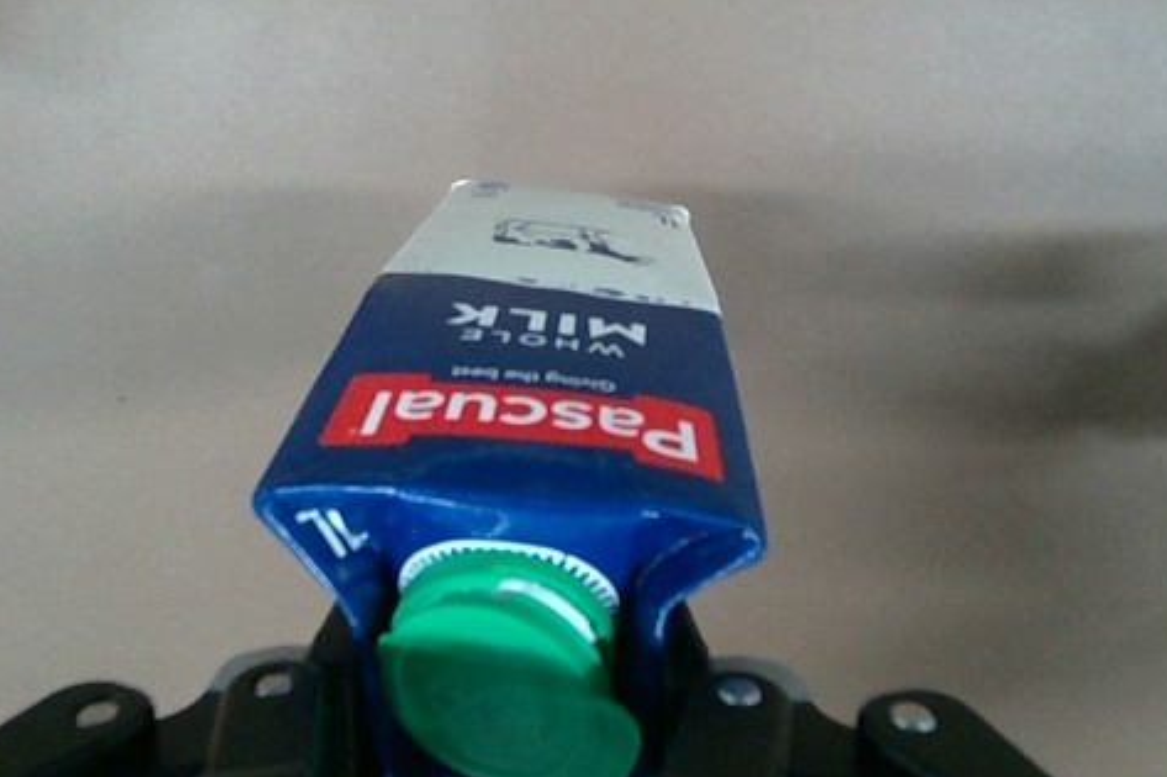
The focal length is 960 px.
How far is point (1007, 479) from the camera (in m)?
0.523
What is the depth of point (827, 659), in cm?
54.3
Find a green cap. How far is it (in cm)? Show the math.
Pixel: (497, 647)
Edge pixels: (387, 632), (618, 703)
Span in the image = √((618 − 387)² + (703 − 632)²) = 242 px
Physical span ≈ 3.1 cm
Depth = focal length × physical span ÷ span in the image = 960 × 3.1 ÷ 242 = 12.3 cm
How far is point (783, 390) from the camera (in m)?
0.512
